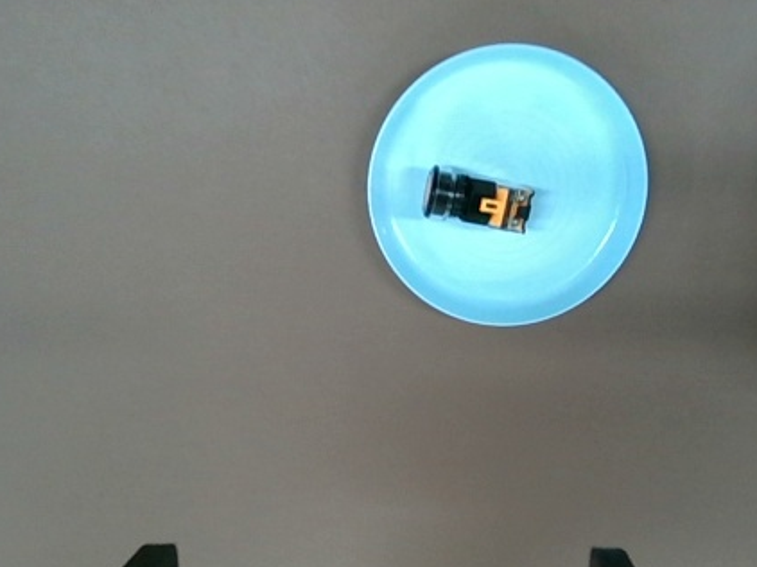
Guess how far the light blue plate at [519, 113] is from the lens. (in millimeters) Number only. 460
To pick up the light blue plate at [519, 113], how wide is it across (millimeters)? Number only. 186
